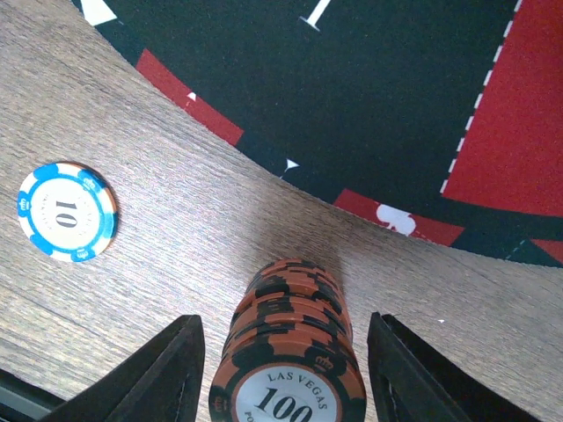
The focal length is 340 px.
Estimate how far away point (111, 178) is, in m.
0.13
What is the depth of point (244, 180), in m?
0.13
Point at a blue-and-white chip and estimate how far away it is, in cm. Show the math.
Position in the image: (67, 208)
Edges: (67, 163), (67, 260)
Size in pixels = 260 - 163 = 97 px
Physical size ≈ 4.0 cm
Depth = focal length * physical size / size in pixels = 340 * 4.0 / 97 = 14.0 cm
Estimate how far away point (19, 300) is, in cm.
14.8
